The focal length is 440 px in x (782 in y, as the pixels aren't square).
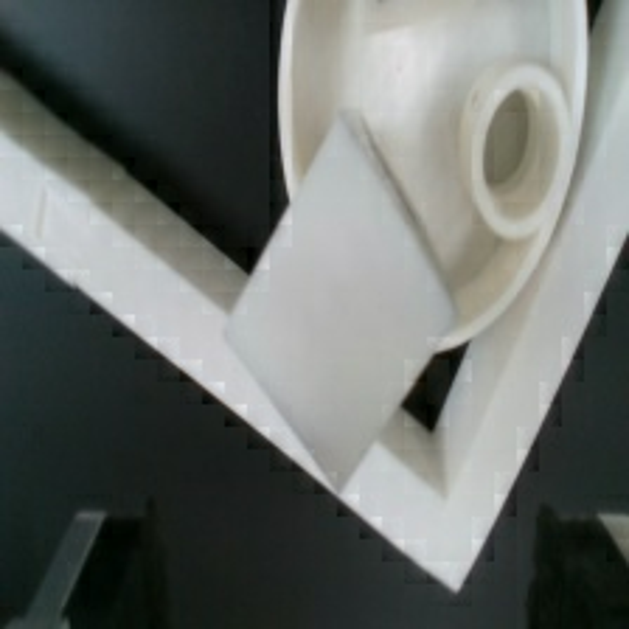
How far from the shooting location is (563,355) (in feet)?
0.538

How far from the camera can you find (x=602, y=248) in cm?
15.6

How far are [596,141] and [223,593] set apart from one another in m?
0.201

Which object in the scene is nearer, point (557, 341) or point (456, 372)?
point (557, 341)

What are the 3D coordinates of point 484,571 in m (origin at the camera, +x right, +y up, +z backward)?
(0.083, -0.074, -0.223)

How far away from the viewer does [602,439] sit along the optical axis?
0.204 m

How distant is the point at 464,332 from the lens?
163 mm

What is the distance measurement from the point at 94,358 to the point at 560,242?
0.197m

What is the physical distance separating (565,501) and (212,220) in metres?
0.180

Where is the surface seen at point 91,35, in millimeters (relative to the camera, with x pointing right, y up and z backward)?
(-90, 61, -176)

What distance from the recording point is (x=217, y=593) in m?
0.232

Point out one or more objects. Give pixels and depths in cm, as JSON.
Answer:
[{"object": "seat", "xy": [394, 85], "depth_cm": 16.6}, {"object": "leg", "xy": [343, 304], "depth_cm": 9.2}, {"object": "socket", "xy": [520, 155], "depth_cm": 17.3}]

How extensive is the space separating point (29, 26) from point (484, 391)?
0.198 metres

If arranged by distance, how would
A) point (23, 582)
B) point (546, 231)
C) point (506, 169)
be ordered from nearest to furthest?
point (546, 231)
point (506, 169)
point (23, 582)

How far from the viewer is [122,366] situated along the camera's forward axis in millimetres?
206

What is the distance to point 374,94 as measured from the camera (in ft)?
0.548

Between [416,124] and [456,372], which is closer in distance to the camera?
[416,124]

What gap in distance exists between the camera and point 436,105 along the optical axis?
0.168 metres
